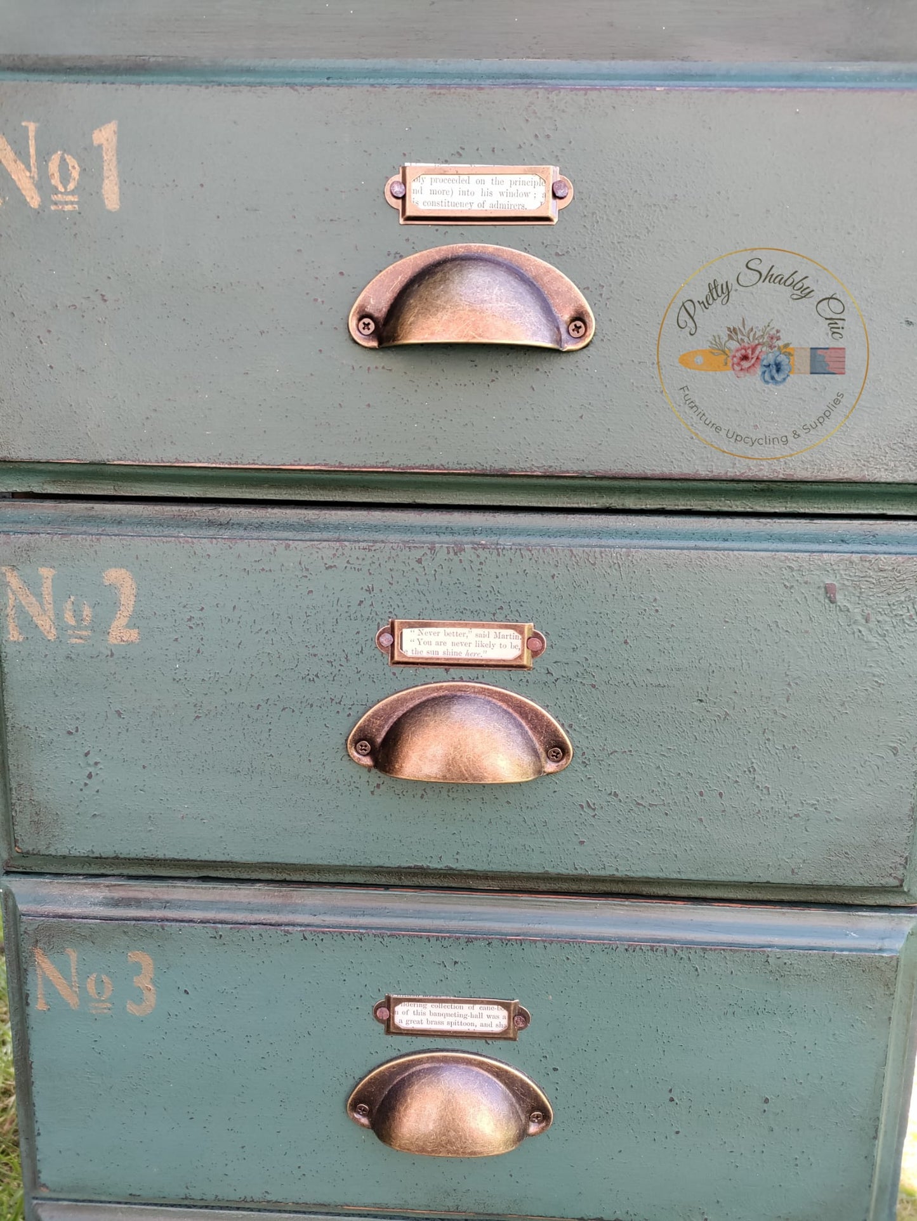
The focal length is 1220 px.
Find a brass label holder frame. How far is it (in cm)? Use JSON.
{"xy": [478, 195], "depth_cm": 40.8}
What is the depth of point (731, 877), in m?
0.453
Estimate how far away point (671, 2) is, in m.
0.409
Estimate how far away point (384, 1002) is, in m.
0.469
